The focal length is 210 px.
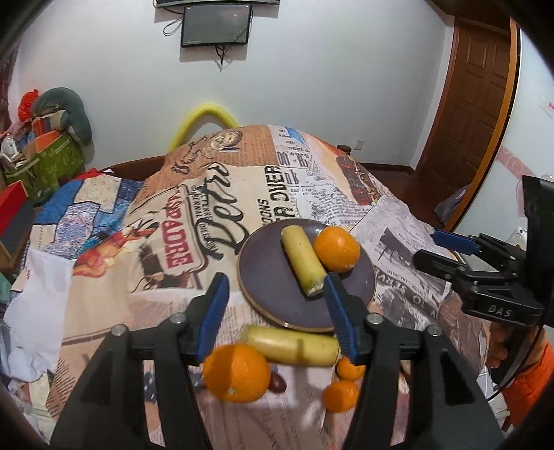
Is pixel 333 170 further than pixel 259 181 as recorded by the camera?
Yes

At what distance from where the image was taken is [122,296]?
22.6 cm

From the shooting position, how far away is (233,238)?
0.33 meters

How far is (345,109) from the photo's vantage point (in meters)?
1.46

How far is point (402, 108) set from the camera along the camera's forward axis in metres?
1.54

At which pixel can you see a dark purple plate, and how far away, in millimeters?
(273,277), 276 millimeters

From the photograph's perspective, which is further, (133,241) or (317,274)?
(133,241)

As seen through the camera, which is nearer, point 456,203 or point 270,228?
point 270,228

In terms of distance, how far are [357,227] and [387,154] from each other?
6.376 ft

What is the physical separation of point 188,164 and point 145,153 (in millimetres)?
1045

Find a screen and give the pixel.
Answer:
[215, 24]

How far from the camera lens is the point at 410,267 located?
319mm

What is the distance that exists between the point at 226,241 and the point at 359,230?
0.766ft

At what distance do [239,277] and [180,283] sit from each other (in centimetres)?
7.6

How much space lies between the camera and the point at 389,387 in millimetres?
43

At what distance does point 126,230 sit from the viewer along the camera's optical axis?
0.30 m

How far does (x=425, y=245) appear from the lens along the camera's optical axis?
376 millimetres

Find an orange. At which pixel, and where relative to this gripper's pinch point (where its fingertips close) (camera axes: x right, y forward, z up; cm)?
(336,248), offset (7.6, 13.7, 0.3)

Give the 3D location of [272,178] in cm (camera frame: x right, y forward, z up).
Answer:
(-1.3, 48.5, 10.3)

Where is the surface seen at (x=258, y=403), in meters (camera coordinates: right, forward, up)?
(-0.020, 0.155, -0.179)
